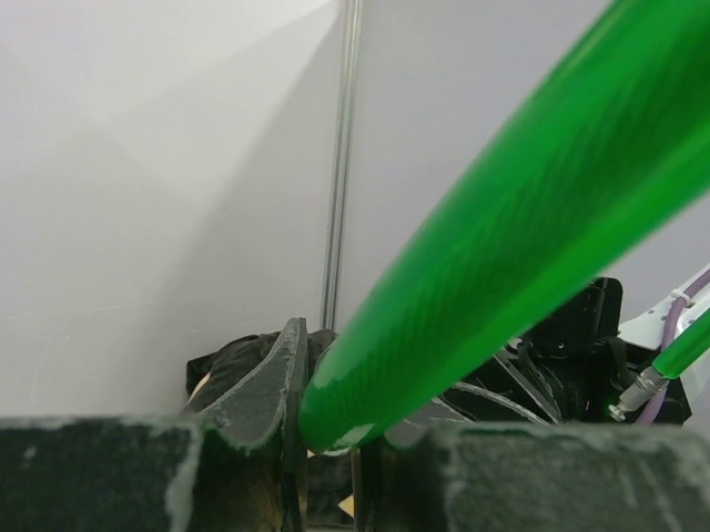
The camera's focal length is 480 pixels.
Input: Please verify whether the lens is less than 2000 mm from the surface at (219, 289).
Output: yes
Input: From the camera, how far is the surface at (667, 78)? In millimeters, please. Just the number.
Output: 41
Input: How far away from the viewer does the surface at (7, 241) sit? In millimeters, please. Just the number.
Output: 607
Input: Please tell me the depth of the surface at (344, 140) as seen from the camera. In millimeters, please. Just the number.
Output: 1109
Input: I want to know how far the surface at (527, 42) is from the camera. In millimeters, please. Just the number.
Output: 886
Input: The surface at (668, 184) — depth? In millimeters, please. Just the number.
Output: 45
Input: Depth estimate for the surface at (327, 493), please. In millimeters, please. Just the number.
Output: 602
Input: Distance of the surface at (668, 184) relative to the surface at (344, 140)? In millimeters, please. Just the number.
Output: 1102
